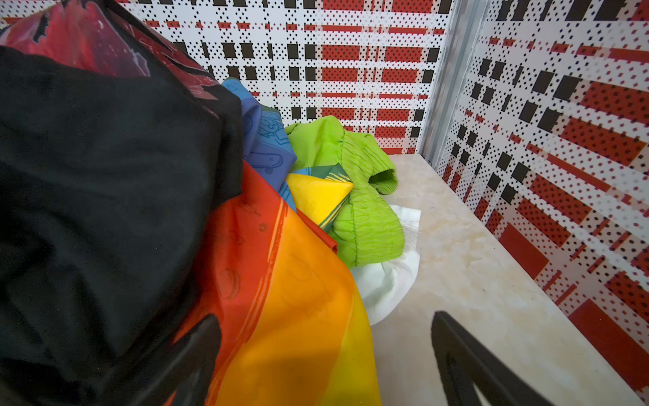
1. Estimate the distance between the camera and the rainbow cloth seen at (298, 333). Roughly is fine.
Roughly 5 in from the viewpoint.
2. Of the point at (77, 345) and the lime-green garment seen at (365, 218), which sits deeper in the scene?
The lime-green garment seen at (365, 218) is further.
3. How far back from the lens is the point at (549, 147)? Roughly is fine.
11 in or so.
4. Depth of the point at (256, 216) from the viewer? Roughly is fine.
Approximately 5 in.
